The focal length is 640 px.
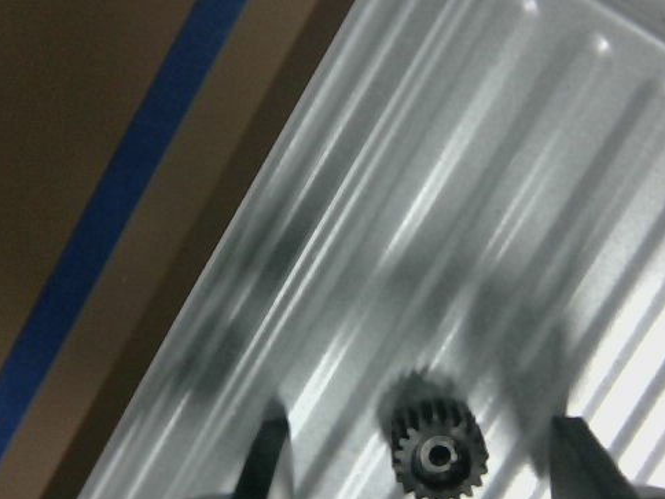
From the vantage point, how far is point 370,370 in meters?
0.154

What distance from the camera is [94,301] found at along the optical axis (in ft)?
0.511

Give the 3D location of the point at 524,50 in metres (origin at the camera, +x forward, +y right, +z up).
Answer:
(0.142, 0.044, 0.045)

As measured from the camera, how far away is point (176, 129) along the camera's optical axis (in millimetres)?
149

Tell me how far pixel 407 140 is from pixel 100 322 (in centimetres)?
8.4

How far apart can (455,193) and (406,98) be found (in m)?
0.025

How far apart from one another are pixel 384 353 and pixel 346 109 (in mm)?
58

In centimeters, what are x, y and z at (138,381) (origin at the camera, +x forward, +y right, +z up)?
(15.8, -4.6, -3.1)

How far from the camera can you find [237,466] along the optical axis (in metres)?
0.158

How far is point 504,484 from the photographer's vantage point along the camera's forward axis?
0.121 m

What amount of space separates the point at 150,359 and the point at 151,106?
6.0 centimetres

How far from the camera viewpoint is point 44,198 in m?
0.153

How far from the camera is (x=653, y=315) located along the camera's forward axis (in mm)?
149

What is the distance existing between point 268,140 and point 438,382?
0.070 m

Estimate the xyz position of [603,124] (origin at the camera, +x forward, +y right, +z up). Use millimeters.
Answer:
(143, 63, 29)

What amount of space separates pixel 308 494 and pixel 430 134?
91mm

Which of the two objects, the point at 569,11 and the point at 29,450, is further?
the point at 29,450

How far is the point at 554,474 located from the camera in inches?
5.56

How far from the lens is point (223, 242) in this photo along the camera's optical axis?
0.150 m
